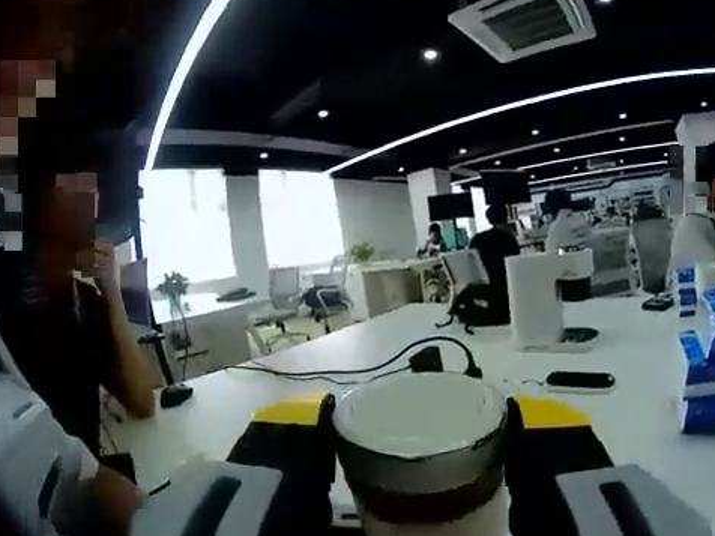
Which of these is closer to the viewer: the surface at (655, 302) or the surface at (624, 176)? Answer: Checking the surface at (655, 302) against the surface at (624, 176), the one with less depth is the surface at (655, 302).
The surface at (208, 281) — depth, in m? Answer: Measured from the camera, the surface at (208, 281) is 4.38 meters away.
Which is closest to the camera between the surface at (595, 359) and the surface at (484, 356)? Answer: Between the surface at (595, 359) and the surface at (484, 356), the one that comes first in depth is the surface at (595, 359).
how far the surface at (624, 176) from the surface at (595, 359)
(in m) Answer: The distance from the surface at (624, 176) to the surface at (595, 359) is 5.98 meters.
